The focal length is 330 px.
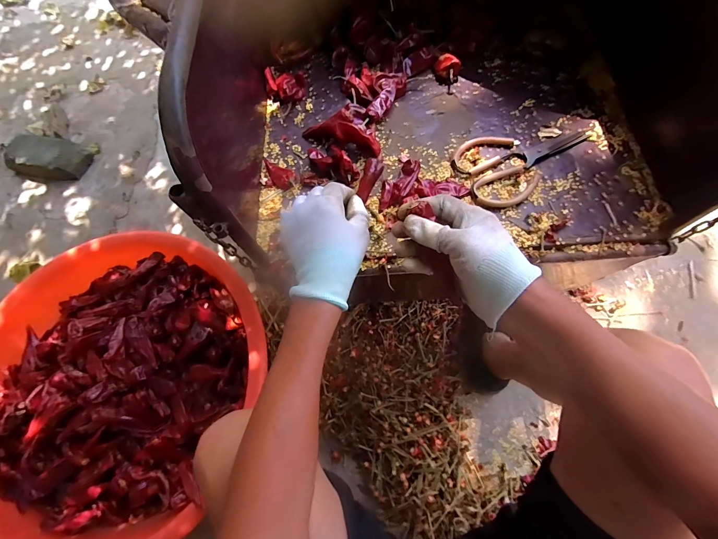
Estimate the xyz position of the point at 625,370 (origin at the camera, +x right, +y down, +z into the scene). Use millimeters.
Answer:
(203, 77, 248)

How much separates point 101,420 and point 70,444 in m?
0.087

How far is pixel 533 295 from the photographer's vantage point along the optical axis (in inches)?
10.15

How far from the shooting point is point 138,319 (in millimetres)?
610

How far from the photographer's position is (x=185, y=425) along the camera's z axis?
57.6cm

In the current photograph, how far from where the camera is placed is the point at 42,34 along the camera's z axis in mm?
1265

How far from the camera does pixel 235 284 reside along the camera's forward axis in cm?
64.2

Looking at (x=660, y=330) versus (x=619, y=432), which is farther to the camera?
(x=660, y=330)

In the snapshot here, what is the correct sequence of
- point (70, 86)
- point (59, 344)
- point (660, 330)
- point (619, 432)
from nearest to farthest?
point (619, 432), point (59, 344), point (660, 330), point (70, 86)

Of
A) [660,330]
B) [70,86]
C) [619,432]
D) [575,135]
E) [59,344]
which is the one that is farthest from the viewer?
[70,86]

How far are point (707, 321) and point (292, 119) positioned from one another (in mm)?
996

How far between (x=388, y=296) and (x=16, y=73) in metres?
1.588

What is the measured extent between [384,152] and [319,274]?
256mm

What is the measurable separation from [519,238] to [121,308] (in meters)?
0.715

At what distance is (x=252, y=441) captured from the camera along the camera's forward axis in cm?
27.8

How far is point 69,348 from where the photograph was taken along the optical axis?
1.976 feet

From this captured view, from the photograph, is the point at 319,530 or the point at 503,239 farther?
the point at 319,530

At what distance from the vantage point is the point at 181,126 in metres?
0.261

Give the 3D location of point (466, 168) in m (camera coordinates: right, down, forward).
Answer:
(0.153, -0.143, 0.465)

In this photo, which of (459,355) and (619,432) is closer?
(619,432)

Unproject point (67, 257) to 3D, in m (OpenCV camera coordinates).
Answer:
(-0.596, -0.024, 0.668)

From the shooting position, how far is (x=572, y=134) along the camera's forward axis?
46.5 cm

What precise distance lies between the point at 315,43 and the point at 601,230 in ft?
1.686
